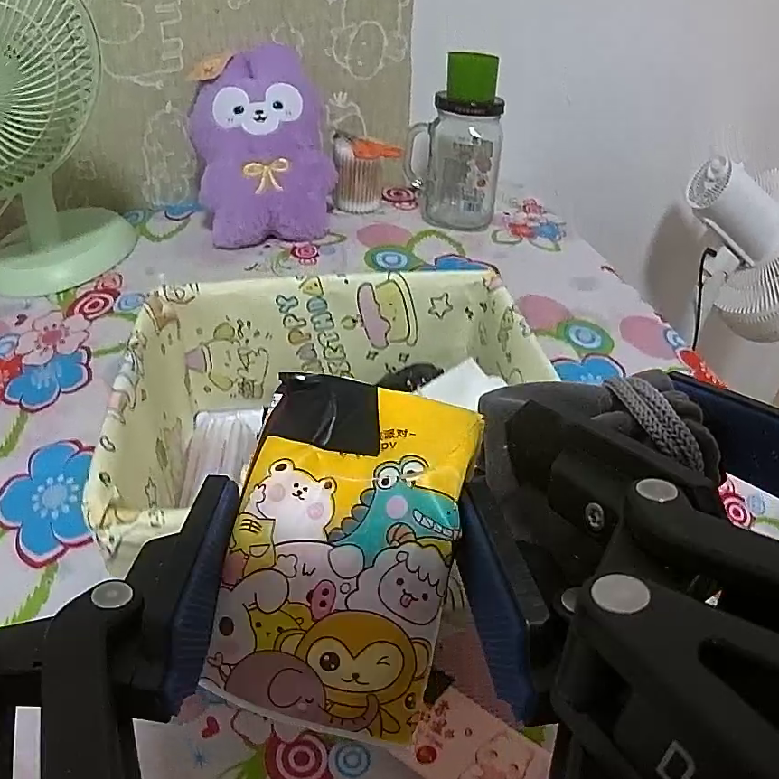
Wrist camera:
Prompt: I'm curious how wide the purple plush toy is.
Response: 12.8 centimetres

Prompt: Please compare the pale yellow fabric basket and the purple plush toy and say which is nearer to the camera.
Response: The pale yellow fabric basket

Prompt: Can you see whether the yellow tissue pack or the cotton-swab cup is farther from the camera?
Response: The cotton-swab cup

Prompt: If I'm looking through this camera, how far away is the pouch?
Response: 10.1 centimetres

